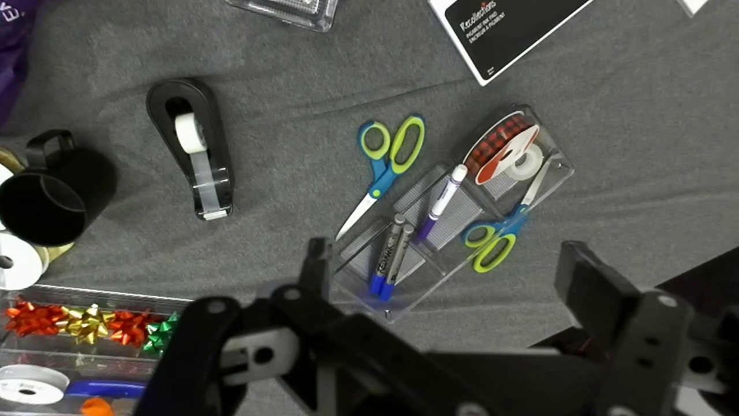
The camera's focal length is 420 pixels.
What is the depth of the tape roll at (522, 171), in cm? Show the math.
Physical size ~ 5.1 cm
Edge pixels: (514, 179), (541, 151)
Size in the image = sqrt((541 - 514)**2 + (179 - 151)**2) = 39 px
Distance = focal length * physical size / size in the image = 420 * 5.1 / 39 = 54.9 cm
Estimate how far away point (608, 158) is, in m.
0.623
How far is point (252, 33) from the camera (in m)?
0.477
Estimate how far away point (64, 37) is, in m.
0.451
